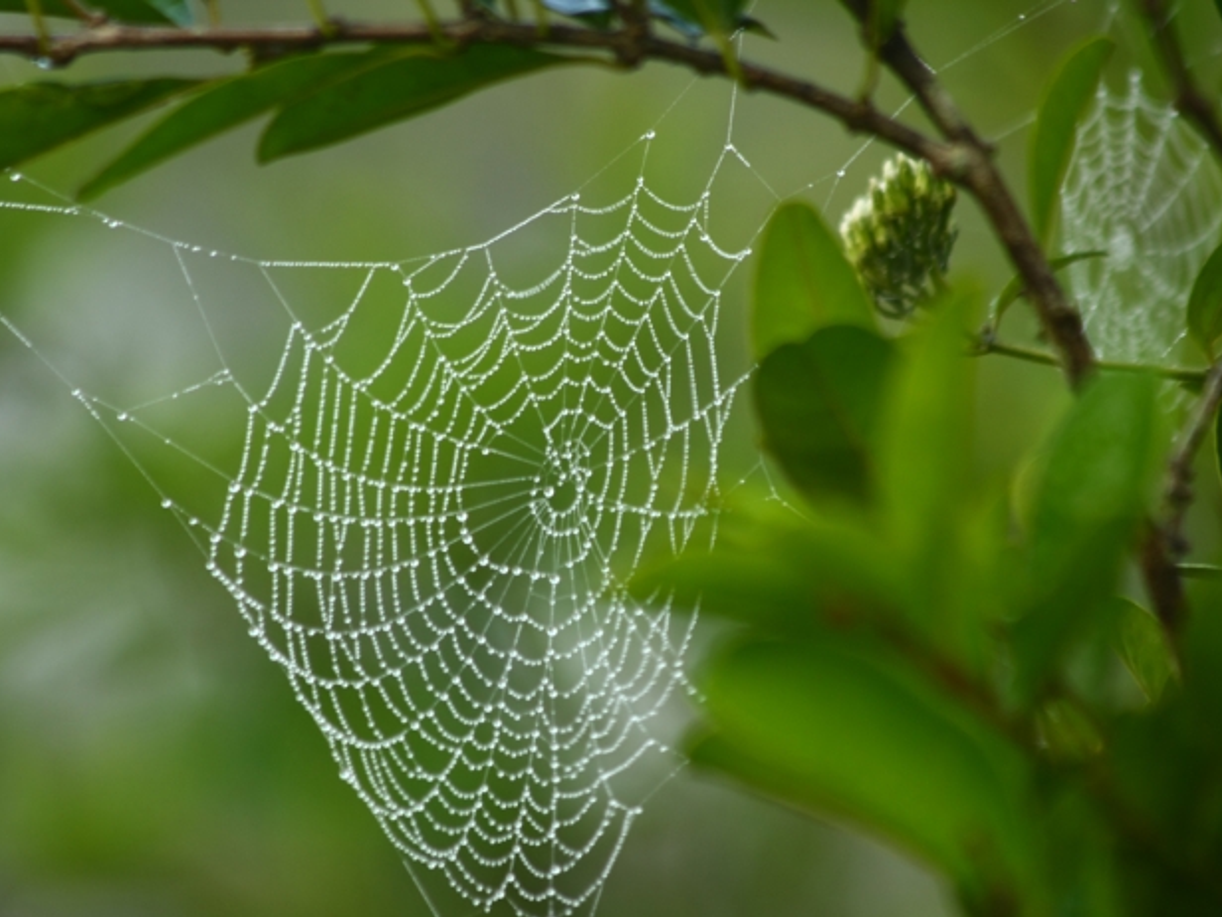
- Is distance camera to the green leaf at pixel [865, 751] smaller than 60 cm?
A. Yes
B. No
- A. Yes
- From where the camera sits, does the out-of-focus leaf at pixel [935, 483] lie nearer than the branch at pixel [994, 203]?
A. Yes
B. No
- A. Yes
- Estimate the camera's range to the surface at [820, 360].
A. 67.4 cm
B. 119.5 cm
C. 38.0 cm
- C. 38.0 cm
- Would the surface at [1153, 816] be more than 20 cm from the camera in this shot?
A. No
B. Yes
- B. Yes
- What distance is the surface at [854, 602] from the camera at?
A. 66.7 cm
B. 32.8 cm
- B. 32.8 cm
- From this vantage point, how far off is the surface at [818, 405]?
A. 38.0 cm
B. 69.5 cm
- A. 38.0 cm
